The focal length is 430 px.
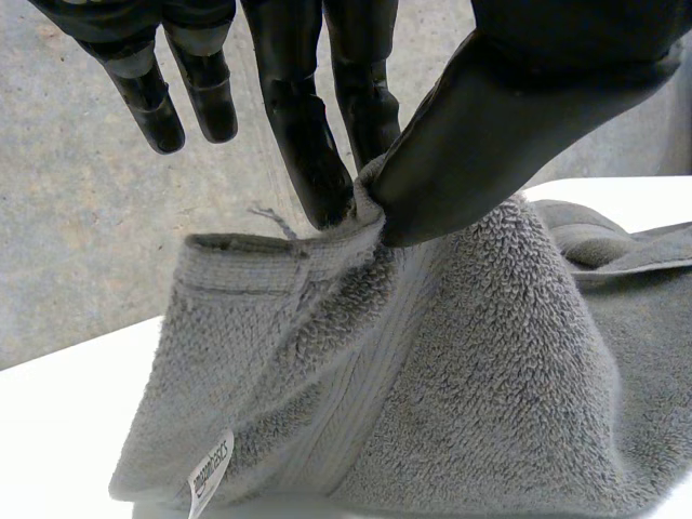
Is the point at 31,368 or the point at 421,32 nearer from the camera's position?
the point at 31,368

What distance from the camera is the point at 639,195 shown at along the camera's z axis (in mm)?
762

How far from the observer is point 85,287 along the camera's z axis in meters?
0.61

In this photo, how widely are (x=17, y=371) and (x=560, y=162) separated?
3.637 ft

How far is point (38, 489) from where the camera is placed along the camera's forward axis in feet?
1.15

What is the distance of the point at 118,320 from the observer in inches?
24.87

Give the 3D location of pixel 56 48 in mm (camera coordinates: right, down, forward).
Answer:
(-380, -281, 550)

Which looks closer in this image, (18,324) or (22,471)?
(22,471)

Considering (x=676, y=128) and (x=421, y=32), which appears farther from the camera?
(x=676, y=128)

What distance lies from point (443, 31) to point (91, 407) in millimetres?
826

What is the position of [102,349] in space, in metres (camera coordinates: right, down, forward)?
(-0.336, 0.119, 0.578)

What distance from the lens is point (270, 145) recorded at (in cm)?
69.2

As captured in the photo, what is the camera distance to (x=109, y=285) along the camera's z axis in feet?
2.03

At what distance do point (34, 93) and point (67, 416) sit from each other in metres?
0.41

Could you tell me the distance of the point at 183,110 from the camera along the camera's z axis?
62.7 cm

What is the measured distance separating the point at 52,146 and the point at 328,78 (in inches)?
16.65

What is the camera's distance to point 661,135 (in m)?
1.15

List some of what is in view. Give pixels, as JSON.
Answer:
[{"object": "towel", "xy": [465, 378]}, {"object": "small label", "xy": [211, 480]}]
